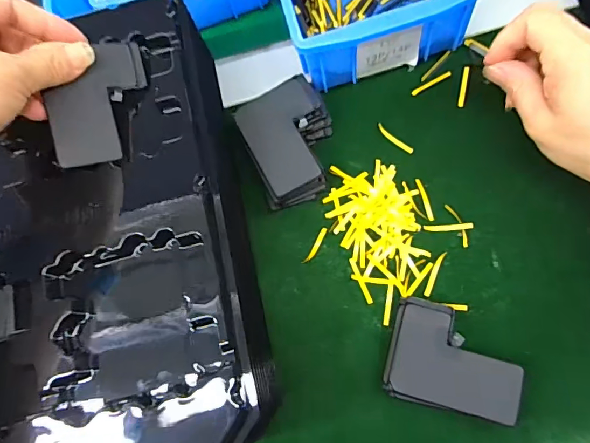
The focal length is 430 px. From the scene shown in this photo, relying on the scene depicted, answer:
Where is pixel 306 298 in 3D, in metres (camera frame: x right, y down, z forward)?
(0.009, 0.055, 0.299)

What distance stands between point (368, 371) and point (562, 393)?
4.83 inches

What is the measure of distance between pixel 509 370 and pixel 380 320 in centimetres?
8.4

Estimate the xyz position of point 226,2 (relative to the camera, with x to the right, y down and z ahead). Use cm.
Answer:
(-5.5, -18.0, 36.2)

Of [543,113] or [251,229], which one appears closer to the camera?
[543,113]

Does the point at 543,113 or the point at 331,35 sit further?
the point at 331,35

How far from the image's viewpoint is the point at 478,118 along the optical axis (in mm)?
313

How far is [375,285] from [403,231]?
0.043 m

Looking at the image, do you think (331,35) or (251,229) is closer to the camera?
(331,35)

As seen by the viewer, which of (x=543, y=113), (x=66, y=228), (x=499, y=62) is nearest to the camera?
(x=543, y=113)

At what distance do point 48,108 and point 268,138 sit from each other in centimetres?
13.7

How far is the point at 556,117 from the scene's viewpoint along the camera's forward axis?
243 mm

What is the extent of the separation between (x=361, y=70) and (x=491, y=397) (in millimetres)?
244

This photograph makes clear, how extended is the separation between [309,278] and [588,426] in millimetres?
198

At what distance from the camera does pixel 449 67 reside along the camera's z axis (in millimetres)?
329

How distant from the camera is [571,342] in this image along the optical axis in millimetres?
264

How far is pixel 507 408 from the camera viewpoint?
24.5cm

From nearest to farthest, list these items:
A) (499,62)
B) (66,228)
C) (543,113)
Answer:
(543,113)
(499,62)
(66,228)

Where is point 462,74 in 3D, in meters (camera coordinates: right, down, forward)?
(0.130, -0.113, 0.326)

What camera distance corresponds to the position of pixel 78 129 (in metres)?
0.274

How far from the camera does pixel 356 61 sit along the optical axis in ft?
1.038

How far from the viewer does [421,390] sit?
258 millimetres

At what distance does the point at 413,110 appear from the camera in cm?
32.5
